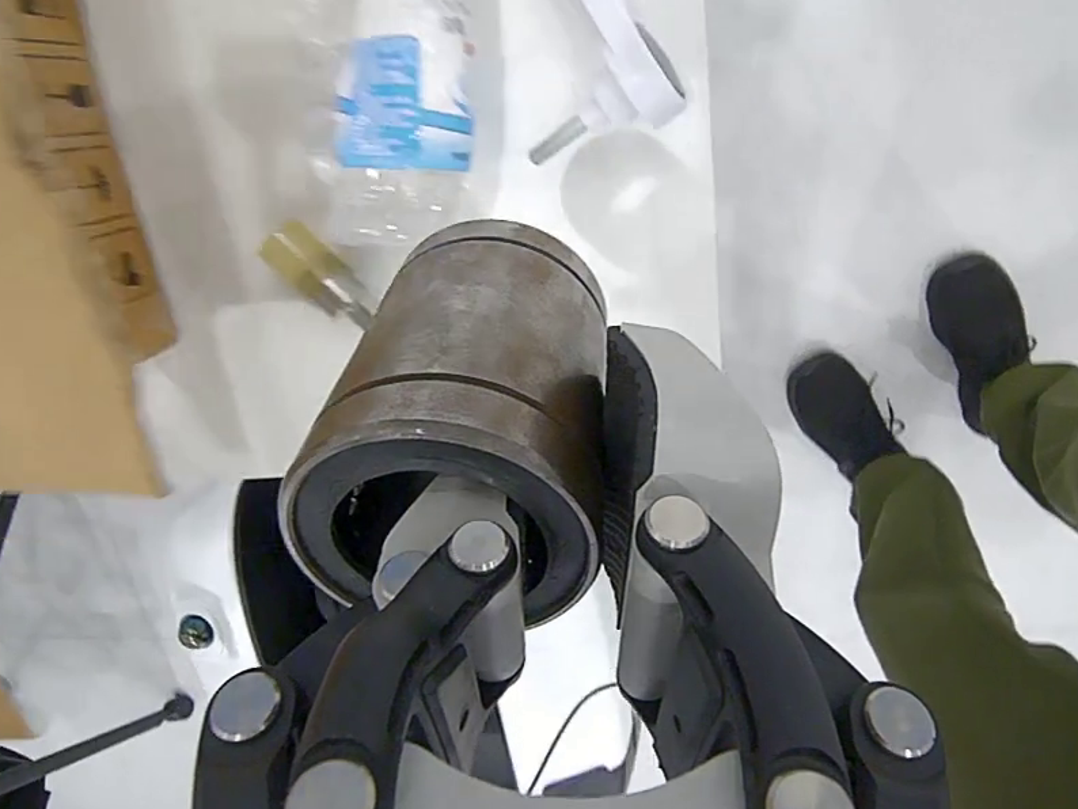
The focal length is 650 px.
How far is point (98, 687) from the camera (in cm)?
137.3
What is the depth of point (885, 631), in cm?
62.5
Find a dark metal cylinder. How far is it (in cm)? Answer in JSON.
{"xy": [477, 368], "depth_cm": 10.4}
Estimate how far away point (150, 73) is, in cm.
28.8
